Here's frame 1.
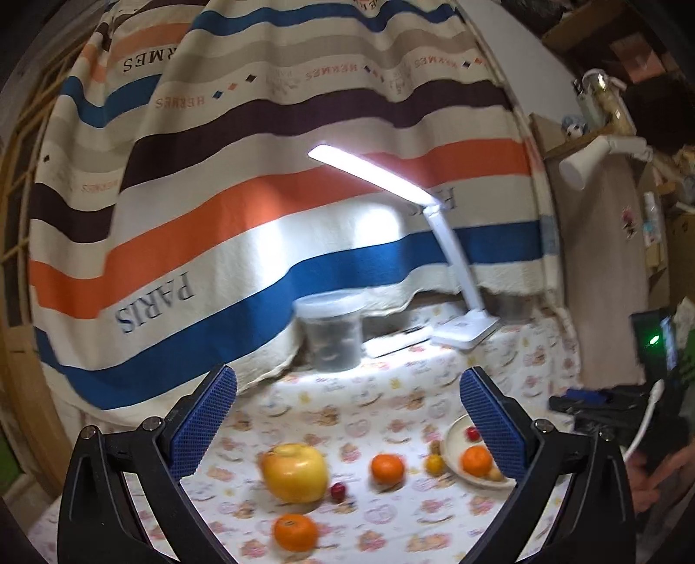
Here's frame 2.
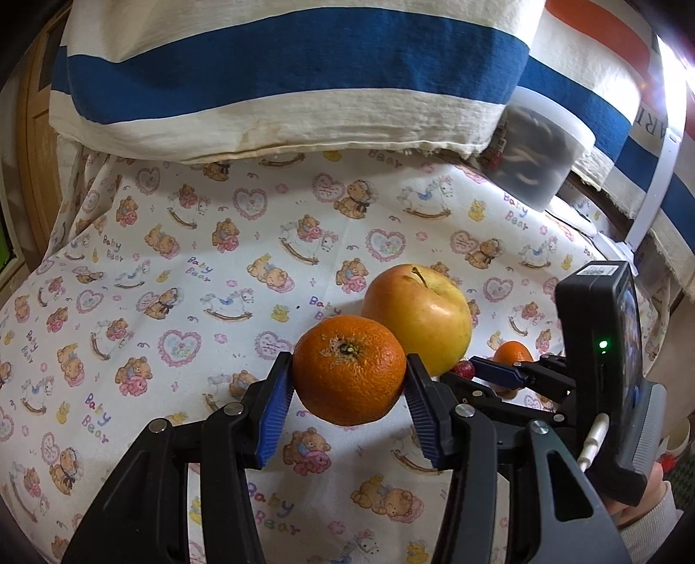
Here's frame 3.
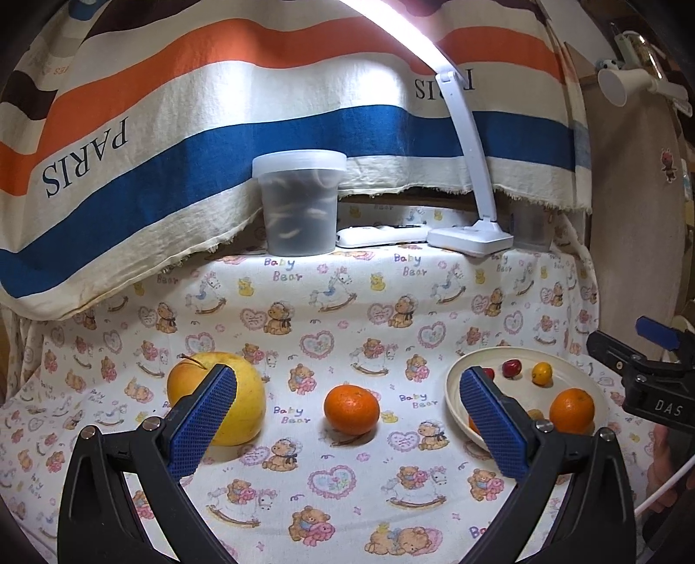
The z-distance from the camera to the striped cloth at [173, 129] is 7.0 in.
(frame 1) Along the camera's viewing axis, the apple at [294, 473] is 10.1 in out.
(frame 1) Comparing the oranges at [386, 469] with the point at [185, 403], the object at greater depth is the oranges at [386, 469].
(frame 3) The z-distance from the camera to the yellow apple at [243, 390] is 7.5 in.
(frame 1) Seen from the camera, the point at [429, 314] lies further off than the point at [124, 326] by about 9.5 in.
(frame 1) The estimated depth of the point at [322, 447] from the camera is 14.0 in.
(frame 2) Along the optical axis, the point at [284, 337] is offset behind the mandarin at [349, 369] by 4.4 in.
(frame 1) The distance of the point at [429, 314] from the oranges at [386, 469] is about 12.0 in.
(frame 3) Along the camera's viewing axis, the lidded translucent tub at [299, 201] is 10.0 in out.
